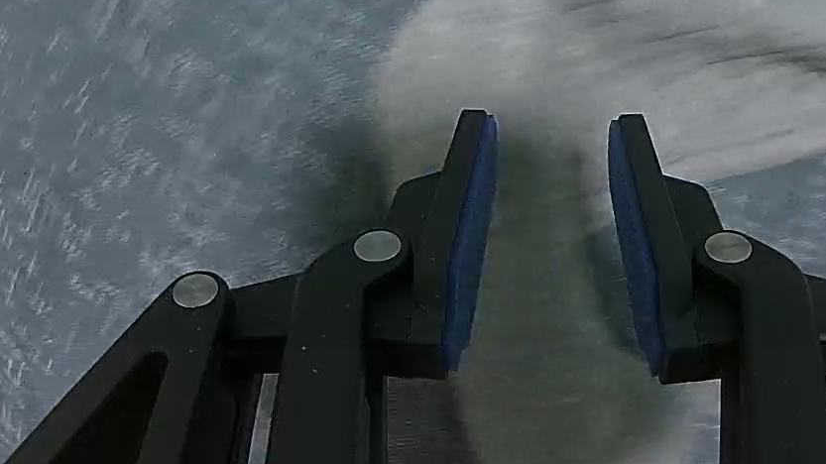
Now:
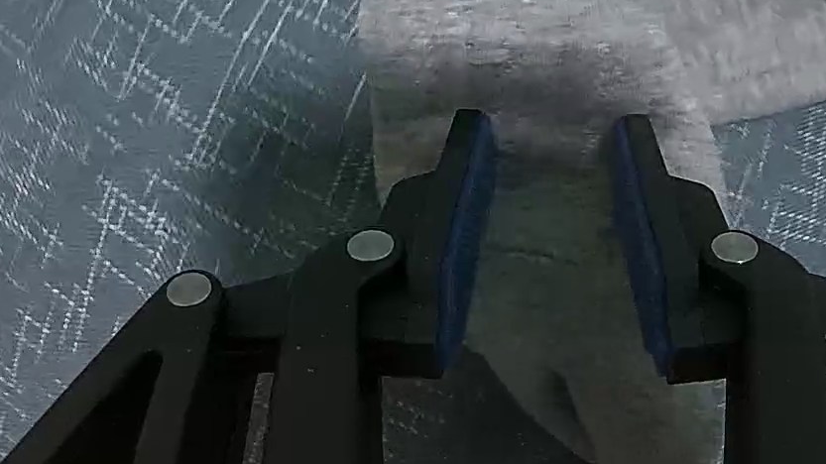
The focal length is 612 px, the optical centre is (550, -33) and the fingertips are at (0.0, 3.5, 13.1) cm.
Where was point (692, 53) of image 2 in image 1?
[712, 123]
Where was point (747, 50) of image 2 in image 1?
[759, 119]
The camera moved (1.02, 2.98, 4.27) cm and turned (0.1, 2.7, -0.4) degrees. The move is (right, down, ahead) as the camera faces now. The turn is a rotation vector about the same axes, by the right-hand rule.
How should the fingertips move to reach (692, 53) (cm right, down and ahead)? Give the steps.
Match in image 1: (712, 123)
Lens distortion: too large to triangulate
Estimated depth: about 13.7 cm
Right of the camera = (x - centre x) * depth / focal length = (692 - 550) * 13.7 / 612 = 3.2 cm
Down from the camera = (y - centre y) * depth / focal length = (53 - (-33)) * 13.7 / 612 = 1.9 cm
Offset = (right, down, depth) - fingertips = (3.2, 1.9, 13.7) - (0.0, 3.5, 13.1) = (3.2, -1.6, 0.6) cm
Would the fingertips close on that exact spot? maybe
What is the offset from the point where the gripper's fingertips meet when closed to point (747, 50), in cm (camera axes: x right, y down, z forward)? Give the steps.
Match in image 1: (759, 119)
Lens distortion: too large to triangulate
Estimated depth: about 14.0 cm
Right of the camera: about 4.7 cm
Down from the camera: about 2.0 cm
Offset = (right, down, depth) - fingertips = (4.7, 2.0, 14.0) - (0.0, 3.5, 13.1) = (4.7, -1.5, 0.9) cm
Would the fingertips close on that exact spot? maybe
